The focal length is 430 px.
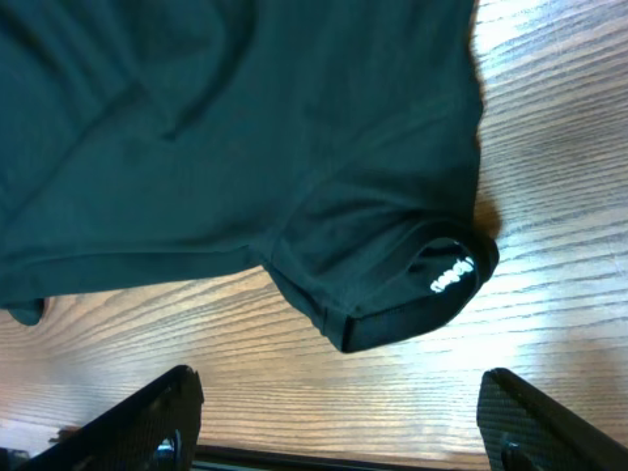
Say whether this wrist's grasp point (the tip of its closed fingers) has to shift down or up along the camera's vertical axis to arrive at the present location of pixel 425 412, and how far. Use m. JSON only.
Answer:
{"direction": "down", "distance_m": 0.099}

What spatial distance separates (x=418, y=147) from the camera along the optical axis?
0.226 meters

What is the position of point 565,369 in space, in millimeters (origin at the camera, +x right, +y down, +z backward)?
(155, 83, -251)

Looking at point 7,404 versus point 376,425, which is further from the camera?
point 7,404

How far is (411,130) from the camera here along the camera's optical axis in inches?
8.81

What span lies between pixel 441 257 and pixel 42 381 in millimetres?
569

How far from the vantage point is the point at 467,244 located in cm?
22.3

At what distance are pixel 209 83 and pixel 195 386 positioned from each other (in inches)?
8.11

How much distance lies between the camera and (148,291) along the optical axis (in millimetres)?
389

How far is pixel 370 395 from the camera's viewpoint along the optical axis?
33.2 cm

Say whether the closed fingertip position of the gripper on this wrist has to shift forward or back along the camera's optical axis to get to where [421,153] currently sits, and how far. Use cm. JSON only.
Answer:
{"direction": "forward", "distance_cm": 13.2}

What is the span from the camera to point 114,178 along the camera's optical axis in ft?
1.074

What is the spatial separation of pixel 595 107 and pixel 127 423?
0.713 feet

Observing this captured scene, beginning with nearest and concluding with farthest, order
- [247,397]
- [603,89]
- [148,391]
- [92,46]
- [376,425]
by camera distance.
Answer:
[148,391]
[603,89]
[92,46]
[376,425]
[247,397]

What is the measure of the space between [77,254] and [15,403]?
0.410m

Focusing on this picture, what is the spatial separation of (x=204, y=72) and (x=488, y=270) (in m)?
0.201

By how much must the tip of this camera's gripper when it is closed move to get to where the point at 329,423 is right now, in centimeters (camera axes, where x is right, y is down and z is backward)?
(0.8, 12.9, -27.4)

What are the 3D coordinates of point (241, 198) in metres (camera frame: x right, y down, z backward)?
(-0.048, -0.025, -0.289)

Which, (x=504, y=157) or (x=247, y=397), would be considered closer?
(x=504, y=157)

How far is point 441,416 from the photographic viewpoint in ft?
1.021

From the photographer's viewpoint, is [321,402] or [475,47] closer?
[475,47]

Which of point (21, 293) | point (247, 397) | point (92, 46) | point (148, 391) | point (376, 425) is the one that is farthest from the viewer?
point (21, 293)

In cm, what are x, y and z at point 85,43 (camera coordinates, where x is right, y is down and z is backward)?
(-15.2, -12.8, -28.9)

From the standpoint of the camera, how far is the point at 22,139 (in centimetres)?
36.0

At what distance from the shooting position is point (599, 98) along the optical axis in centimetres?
18.4

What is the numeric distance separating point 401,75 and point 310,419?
29.7 cm

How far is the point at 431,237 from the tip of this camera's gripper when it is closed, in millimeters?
147
